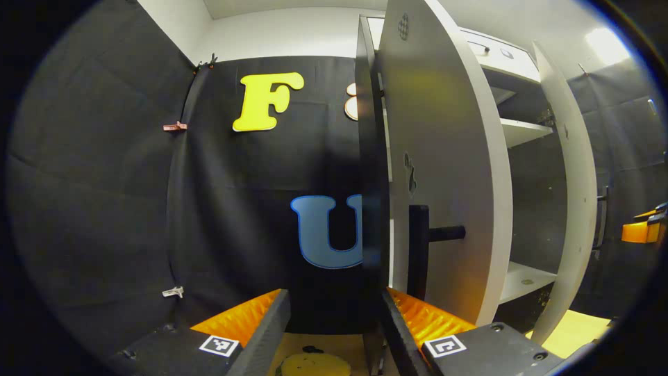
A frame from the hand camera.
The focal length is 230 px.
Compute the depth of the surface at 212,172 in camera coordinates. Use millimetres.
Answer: approximately 742 mm
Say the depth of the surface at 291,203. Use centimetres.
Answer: approximately 80.1 cm
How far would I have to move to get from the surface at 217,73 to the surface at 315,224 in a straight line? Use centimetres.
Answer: approximately 87.7 cm
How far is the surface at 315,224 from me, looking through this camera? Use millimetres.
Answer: approximately 806 mm
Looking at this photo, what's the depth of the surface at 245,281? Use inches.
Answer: approximately 28.8 in
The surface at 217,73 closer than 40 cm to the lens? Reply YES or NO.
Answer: NO
